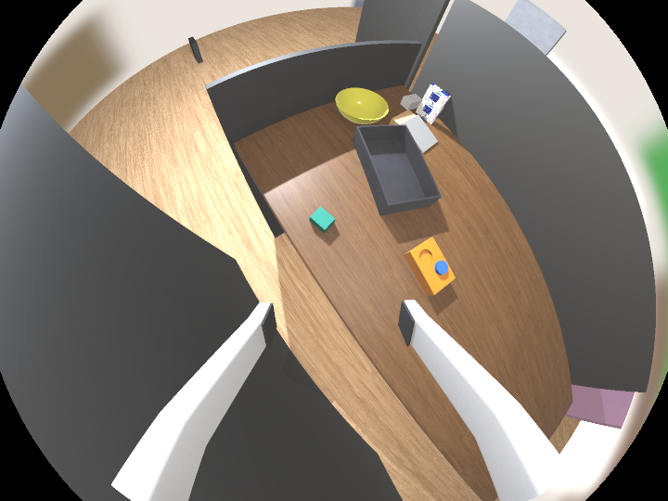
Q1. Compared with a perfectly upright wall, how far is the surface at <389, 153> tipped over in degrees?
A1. 90

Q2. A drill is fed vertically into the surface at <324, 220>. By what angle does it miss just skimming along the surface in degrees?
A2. 89

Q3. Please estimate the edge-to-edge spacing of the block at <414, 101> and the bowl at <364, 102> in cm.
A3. 10.2

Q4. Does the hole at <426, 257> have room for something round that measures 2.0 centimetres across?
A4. Yes

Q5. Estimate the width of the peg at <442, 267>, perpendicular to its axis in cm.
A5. 3.0

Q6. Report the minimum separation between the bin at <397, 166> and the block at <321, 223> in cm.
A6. 10.4

